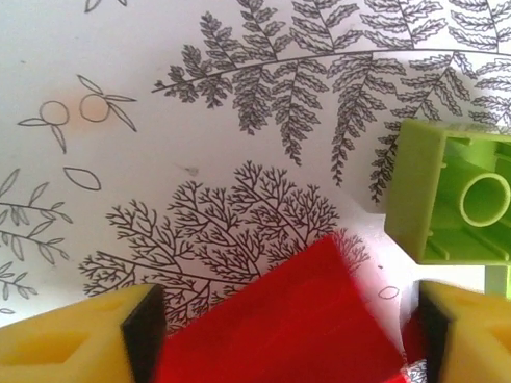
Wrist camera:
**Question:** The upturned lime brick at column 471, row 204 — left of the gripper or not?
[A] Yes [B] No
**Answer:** B

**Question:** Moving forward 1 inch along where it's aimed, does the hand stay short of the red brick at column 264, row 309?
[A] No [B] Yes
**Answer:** A

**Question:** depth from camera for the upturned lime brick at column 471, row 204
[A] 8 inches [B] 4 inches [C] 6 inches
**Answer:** B

